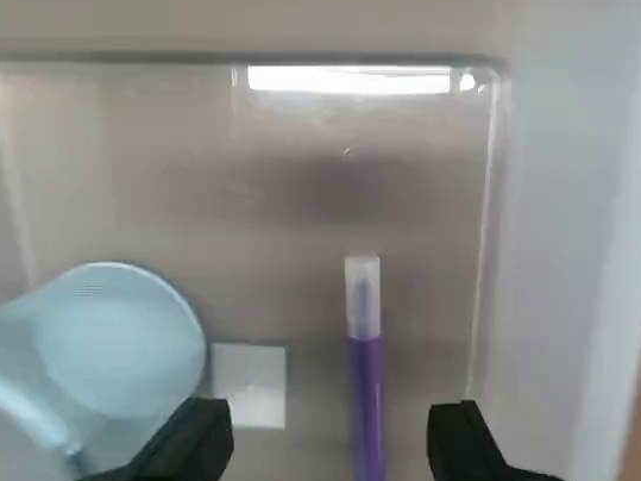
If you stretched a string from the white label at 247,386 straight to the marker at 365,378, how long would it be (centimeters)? Approximately 5.9 centimeters.
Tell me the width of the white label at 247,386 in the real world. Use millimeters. I'd put it at 37 millimeters.
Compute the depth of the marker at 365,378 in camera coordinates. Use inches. It's 8.9 inches away.
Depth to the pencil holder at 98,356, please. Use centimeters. That's 22.7 centimeters.
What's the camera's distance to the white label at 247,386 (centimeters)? The camera is 22.9 centimeters from the white label at 247,386.
